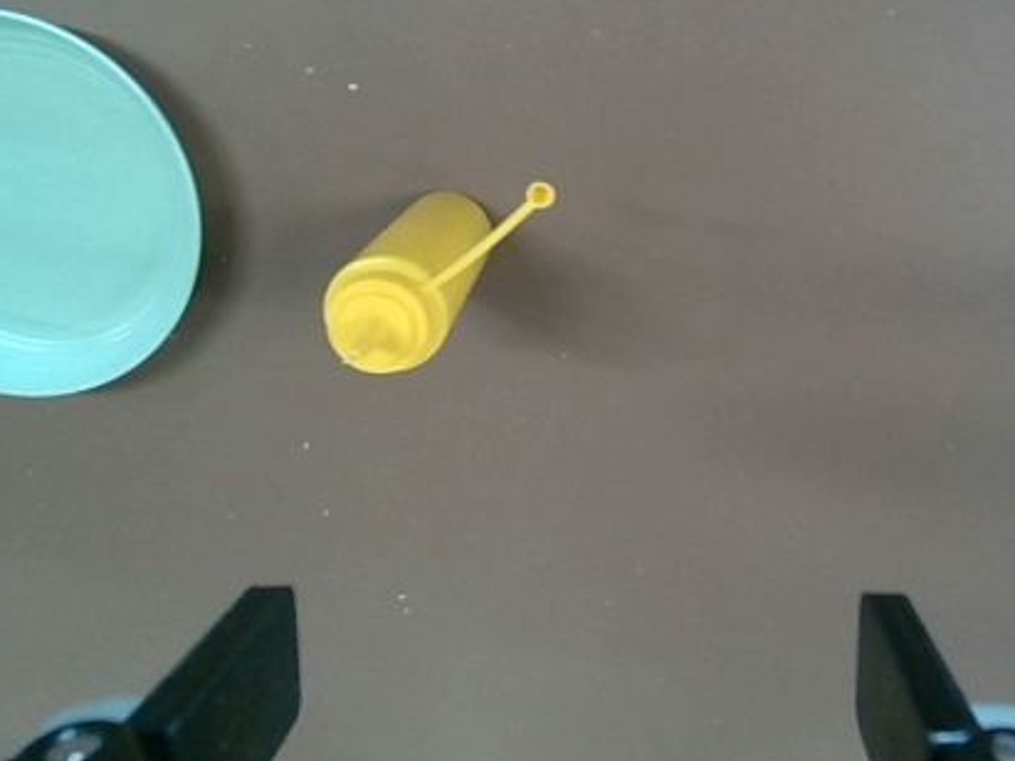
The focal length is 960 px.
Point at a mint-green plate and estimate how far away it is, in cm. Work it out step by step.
Position in the image: (28, 206)
Edge pixels: (28, 18), (28, 394)
Size in pixels = 394 − 18 = 376 px
Physical size ≈ 19.6 cm
Depth = focal length × physical size / size in pixels = 960 × 19.6 / 376 = 50.0 cm
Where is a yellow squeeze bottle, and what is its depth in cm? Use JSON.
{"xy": [393, 300], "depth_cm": 35.8}
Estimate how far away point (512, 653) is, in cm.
56.9
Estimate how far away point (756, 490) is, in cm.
53.9
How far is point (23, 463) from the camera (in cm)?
54.0
